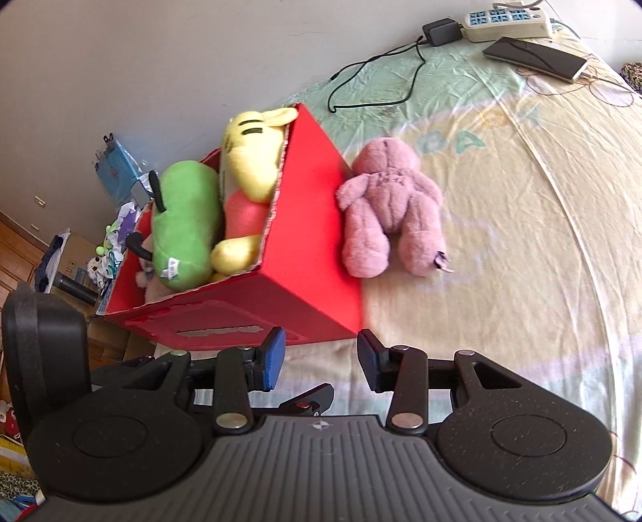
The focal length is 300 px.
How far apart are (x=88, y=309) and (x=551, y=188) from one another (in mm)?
1388

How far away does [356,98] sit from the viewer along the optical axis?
0.463 meters

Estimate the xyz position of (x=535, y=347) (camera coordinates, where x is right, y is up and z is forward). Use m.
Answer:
(0.151, -0.061, 0.166)

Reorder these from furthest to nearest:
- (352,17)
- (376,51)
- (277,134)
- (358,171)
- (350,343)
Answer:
1. (376,51)
2. (352,17)
3. (358,171)
4. (350,343)
5. (277,134)

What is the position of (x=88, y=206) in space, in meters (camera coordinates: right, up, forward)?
(-1.160, 0.268, 1.129)

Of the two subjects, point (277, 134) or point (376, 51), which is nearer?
point (277, 134)

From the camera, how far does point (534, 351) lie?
0.542 feet

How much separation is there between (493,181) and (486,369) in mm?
233

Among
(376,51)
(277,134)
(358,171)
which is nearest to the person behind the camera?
(277,134)

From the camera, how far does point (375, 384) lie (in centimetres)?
9.8

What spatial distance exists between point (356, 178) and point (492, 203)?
13.1cm

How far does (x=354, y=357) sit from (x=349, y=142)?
297mm

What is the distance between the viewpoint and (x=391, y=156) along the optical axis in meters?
0.268

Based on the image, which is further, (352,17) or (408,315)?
(352,17)

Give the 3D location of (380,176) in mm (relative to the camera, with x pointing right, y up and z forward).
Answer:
(54, 79, 271)

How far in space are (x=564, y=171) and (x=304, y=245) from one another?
9.88 inches

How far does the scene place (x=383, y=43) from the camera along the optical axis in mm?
491

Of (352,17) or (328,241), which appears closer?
(328,241)

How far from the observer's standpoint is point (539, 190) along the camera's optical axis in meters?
0.215

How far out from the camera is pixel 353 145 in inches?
15.57

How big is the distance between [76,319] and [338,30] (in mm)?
650

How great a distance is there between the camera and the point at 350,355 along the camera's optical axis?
0.249 metres

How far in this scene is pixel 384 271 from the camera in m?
0.271
